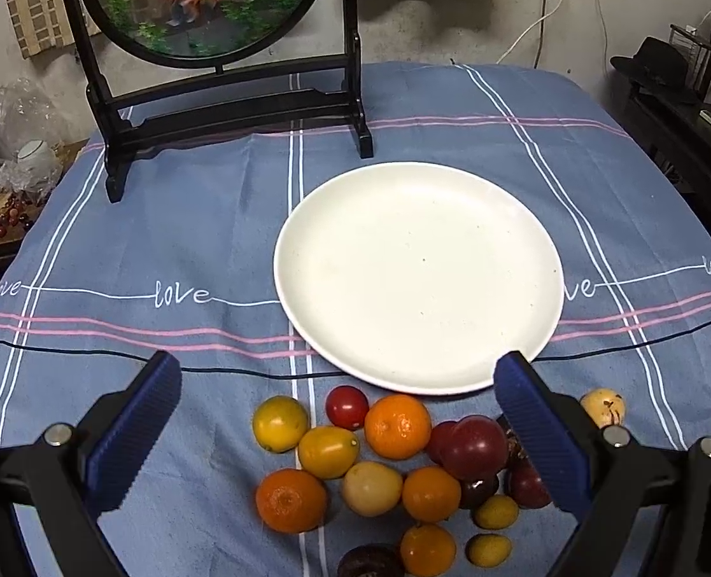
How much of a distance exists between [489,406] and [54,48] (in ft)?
4.683

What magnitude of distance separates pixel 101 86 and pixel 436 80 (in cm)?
50.6

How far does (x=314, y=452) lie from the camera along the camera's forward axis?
0.236 metres

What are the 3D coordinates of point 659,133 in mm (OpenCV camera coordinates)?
(928, -425, 840)

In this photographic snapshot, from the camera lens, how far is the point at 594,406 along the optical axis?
0.248 metres

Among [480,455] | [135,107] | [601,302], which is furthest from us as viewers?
[135,107]

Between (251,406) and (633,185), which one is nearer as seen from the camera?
(251,406)

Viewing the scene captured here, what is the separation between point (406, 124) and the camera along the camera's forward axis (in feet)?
1.625

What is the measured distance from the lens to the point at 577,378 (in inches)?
11.18

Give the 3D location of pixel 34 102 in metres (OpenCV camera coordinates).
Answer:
(-1.063, -0.580, 0.850)

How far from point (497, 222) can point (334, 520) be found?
1.007ft

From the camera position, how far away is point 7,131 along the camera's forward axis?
33.75 inches

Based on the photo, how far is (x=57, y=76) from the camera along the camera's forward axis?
0.854m

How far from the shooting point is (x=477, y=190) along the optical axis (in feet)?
1.269

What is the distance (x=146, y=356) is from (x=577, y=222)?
448 mm

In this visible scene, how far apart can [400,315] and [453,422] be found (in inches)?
4.07

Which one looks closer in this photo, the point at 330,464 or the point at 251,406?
the point at 330,464

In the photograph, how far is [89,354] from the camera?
0.957 ft

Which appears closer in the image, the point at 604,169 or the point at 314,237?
the point at 314,237

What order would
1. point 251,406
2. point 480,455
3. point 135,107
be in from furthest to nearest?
1. point 135,107
2. point 251,406
3. point 480,455

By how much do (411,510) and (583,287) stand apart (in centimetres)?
25.9

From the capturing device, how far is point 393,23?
36.33 inches

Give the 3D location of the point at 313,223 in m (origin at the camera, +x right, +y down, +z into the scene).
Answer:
(-0.040, -0.061, 0.364)
